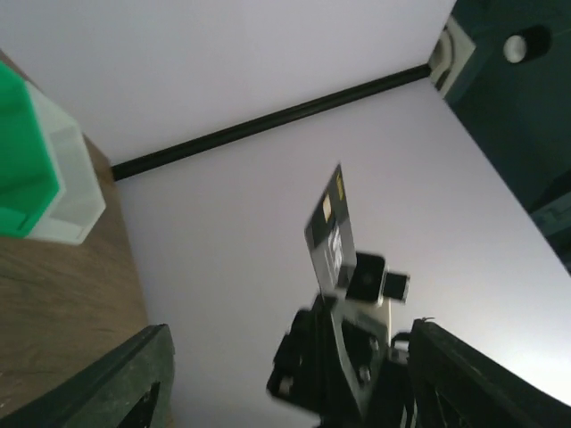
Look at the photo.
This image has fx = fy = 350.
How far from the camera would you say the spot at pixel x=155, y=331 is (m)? 0.085 m
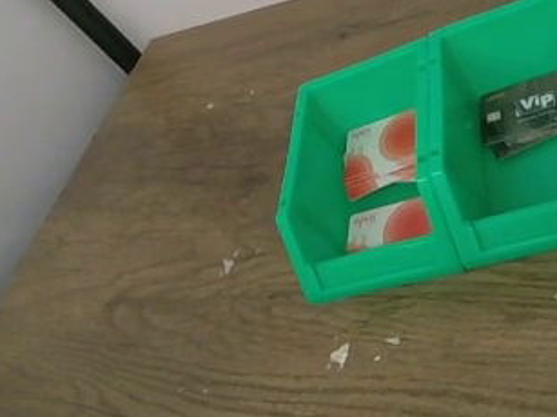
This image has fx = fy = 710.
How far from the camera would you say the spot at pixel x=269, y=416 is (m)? 0.525 m
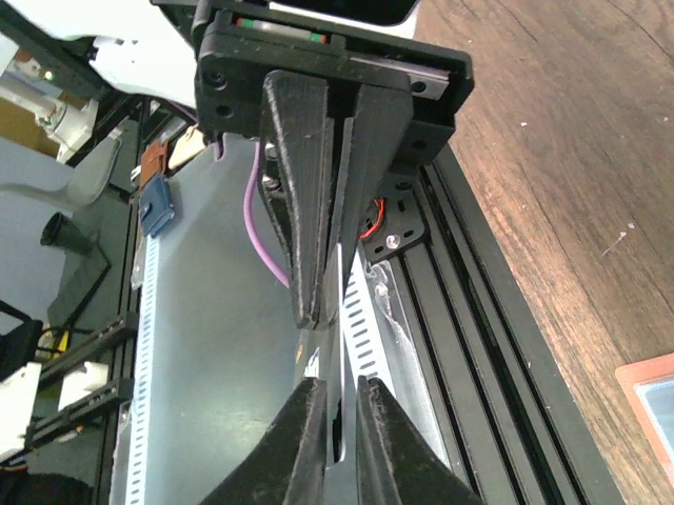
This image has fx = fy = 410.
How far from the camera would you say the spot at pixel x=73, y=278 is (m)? 2.986 m
